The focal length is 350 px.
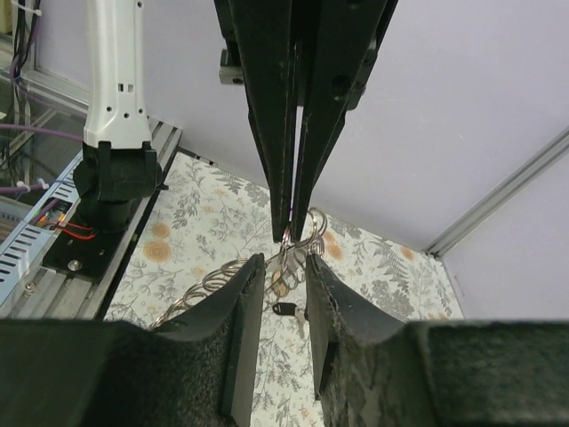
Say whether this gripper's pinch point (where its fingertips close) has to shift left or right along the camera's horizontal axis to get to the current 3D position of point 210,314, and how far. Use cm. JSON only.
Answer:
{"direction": "left", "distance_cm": 1.8}

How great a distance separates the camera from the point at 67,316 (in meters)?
0.396

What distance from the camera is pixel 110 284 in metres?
0.453

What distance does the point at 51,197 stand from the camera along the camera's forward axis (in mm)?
487

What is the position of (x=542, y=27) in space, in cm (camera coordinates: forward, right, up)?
(59.3, 43.9, 32.8)

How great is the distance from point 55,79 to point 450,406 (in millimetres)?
819

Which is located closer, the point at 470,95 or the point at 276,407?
the point at 276,407

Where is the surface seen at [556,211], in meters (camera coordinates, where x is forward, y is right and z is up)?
(0.704, 0.549, 0.013)

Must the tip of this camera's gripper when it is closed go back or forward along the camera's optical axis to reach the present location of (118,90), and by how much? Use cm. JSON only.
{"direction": "forward", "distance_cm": 22.9}

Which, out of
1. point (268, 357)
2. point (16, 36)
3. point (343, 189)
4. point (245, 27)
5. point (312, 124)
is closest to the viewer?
point (245, 27)

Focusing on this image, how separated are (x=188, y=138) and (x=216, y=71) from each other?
163 millimetres

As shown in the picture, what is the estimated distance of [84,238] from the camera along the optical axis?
0.459 meters

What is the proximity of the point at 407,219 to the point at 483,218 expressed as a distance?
7.10 inches

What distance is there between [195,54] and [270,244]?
14.79 inches

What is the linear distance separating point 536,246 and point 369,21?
78.6cm

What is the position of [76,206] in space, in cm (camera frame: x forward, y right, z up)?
(49.8, -30.5, 1.5)

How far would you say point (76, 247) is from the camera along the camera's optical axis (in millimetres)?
447

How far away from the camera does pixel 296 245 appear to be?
0.588ft

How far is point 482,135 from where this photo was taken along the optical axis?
2.406ft

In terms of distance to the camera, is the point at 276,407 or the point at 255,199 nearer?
the point at 276,407

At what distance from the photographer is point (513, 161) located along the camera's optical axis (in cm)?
77.3

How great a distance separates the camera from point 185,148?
0.770 m

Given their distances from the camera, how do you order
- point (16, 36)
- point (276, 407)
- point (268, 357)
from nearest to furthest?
point (276, 407), point (268, 357), point (16, 36)

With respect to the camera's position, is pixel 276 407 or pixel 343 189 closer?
pixel 276 407

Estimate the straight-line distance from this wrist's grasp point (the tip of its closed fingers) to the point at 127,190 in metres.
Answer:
0.333

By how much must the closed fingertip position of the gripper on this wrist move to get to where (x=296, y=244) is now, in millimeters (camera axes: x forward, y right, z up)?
(27, 5, 5)

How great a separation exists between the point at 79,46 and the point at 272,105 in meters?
0.666
